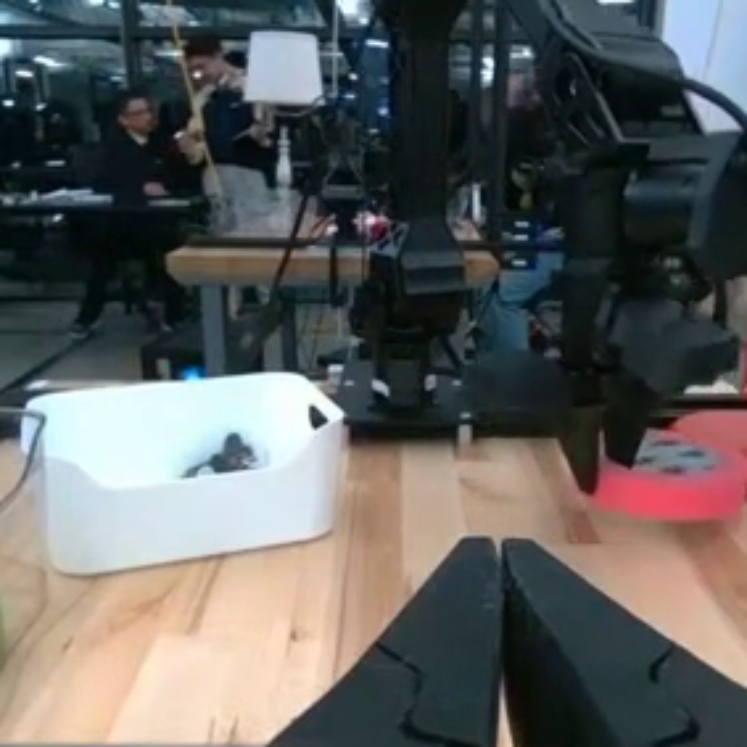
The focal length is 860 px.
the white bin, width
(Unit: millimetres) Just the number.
180
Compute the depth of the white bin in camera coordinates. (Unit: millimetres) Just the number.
511
